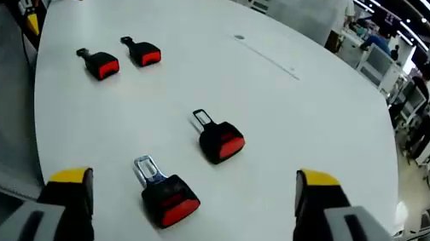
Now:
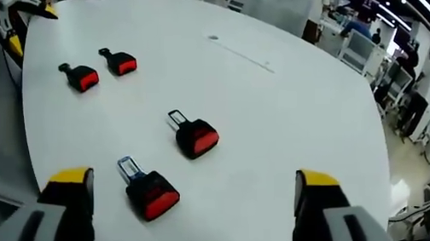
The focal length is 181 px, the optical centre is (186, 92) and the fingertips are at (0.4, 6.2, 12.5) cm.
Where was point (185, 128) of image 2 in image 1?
[210, 130]
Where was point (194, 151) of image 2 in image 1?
[219, 156]
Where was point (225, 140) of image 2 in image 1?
[250, 145]
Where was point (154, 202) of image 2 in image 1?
[173, 210]
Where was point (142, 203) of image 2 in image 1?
[158, 210]
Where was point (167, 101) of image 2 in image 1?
[190, 96]
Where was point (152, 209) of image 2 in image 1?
[169, 216]
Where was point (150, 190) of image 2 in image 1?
[169, 196]
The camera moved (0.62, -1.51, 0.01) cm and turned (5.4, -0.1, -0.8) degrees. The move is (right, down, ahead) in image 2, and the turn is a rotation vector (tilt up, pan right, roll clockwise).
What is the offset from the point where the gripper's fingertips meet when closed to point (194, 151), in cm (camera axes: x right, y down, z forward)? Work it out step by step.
Match in image 1: (219, 156)
Lens distortion: too large to triangulate
Depth by eye ~ 23.4 cm
Right of the camera ~ 1.1 cm
Down from the camera ~ 7.9 cm
Offset = (right, down, depth) - fingertips = (1.1, 7.9, 23.4) - (0.4, 6.2, 12.5) = (0.7, 1.7, 10.9) cm
Would the fingertips close on that exact spot? no
